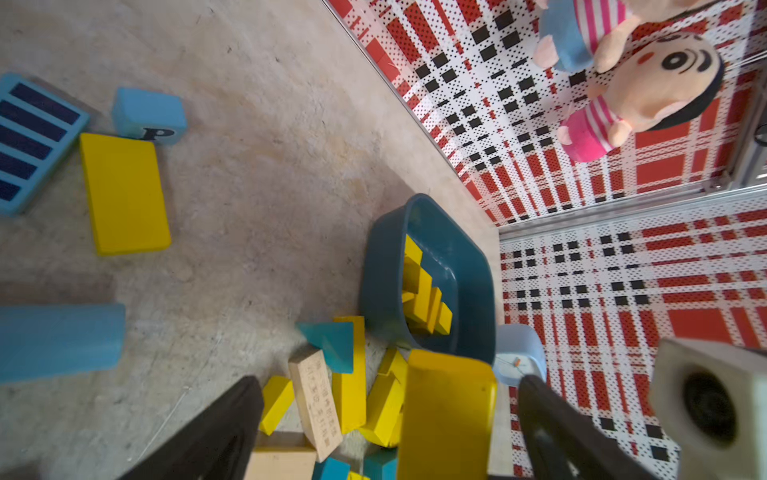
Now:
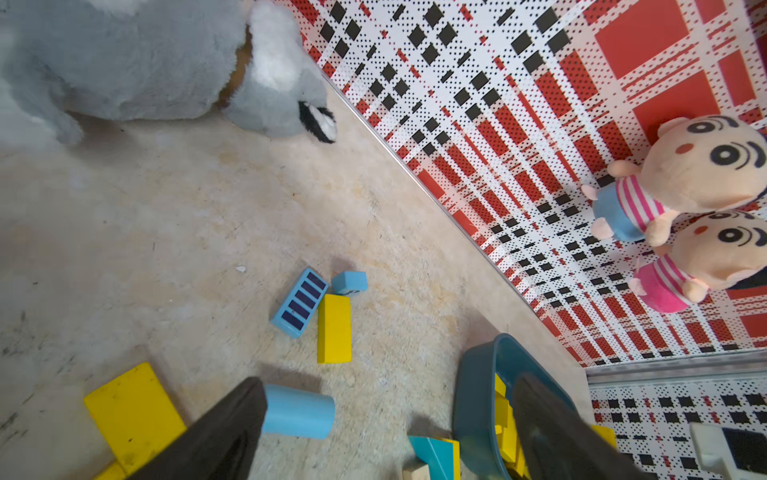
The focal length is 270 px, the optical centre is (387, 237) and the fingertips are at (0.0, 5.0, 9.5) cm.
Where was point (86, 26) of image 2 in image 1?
out of view
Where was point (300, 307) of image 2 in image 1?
[4, 155]
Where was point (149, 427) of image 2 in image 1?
out of view
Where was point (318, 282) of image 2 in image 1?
[53, 108]
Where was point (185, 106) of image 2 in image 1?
out of view
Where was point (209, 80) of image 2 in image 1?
out of view
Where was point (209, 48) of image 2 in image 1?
out of view
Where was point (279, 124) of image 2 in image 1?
out of view
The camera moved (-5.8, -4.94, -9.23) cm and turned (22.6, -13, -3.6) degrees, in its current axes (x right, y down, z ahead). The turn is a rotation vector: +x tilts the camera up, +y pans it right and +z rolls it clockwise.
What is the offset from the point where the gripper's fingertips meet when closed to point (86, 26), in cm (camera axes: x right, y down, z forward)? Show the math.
In image 1: out of view, so can't triangulate
Estimated depth ~ 15.3 cm
Right of the camera ~ -17.2 cm
Down from the camera ~ -11.2 cm
From the fingertips = (right, down, depth) - fingertips = (-17.2, -11.2, 15.3) - (0.0, 5.0, 9.5) = (-17.2, -16.2, 5.8) cm
Between the fingers? no
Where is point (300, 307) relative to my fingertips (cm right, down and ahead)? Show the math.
In image 1: (4, 155)
Lens distortion: small
Without the rotation = (4, 155) rotated by (-22.6, 13, 3.6) degrees = (157, 254)
Shift in x = 157 - 300 = -143 px
Pixels from centre = 157 - 387 = -230 px
Depth = (focal length * move right - pixels from centre * move ahead) / shift = (270 * (-5.8) - (-230) * (-9.23)) / (-143) = (-1566 - 2122.9) / (-143) = -3688.9 / (-143) = 25.8 cm
Right of the camera ~ -8.3 cm
Down from the camera ~ 6.2 cm
From the fingertips = (right, down, depth) - fingertips = (-8.3, 6.2, 25.8) - (0.0, 5.0, 9.5) = (-8.3, 1.2, 16.3) cm
Between the fingers? no
